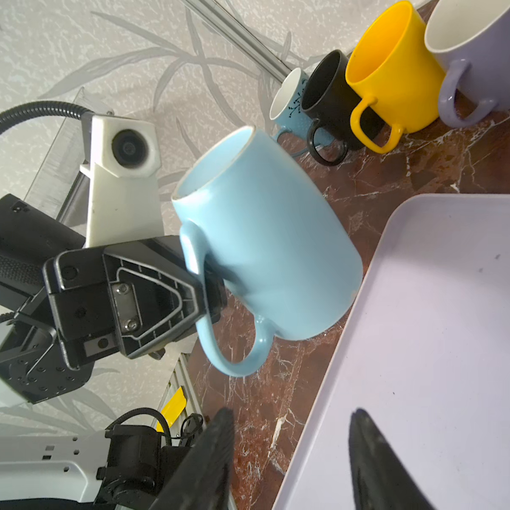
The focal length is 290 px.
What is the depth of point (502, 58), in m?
0.215
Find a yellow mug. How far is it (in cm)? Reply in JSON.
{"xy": [395, 75], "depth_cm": 27.9}
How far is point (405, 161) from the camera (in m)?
0.342
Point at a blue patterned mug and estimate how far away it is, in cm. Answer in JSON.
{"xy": [287, 114], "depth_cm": 44.2}
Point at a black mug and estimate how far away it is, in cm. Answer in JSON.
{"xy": [330, 100], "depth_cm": 36.1}
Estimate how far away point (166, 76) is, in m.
0.639
